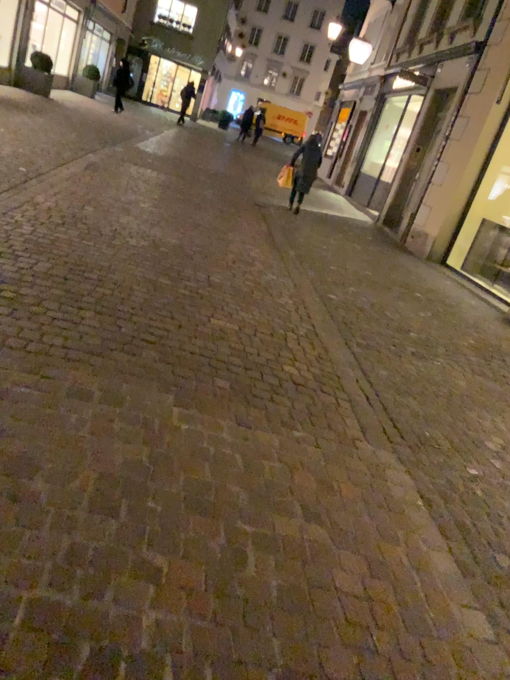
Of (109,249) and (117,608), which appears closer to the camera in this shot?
(117,608)

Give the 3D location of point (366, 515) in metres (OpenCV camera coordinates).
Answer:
(0.46, 0.75, 2.33)

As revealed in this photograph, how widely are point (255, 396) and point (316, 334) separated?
1.44 meters

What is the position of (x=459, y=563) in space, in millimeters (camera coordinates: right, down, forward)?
(809, 908, 2236)

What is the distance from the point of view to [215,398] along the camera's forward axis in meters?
2.81

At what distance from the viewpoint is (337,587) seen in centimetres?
188

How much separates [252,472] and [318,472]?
1.14 feet

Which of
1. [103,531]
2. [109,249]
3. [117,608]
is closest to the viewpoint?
[117,608]

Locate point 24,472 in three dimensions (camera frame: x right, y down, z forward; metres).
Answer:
(-0.76, 0.46, 1.87)

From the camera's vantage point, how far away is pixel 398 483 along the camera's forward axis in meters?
2.66

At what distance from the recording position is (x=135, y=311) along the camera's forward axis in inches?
138

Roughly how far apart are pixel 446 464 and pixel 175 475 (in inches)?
62.3

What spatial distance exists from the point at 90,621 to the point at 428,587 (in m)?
1.21

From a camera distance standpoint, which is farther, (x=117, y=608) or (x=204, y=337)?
(x=204, y=337)

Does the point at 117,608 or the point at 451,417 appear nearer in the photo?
the point at 117,608

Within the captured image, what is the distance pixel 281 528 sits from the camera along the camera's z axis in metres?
2.05

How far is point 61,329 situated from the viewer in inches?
115

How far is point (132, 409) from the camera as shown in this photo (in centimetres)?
244

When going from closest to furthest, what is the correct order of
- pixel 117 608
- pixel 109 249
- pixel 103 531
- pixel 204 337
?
pixel 117 608
pixel 103 531
pixel 204 337
pixel 109 249

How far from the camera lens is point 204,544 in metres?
1.85

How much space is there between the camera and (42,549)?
1.61 metres

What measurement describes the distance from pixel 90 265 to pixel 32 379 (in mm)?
1736

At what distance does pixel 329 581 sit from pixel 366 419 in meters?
1.44
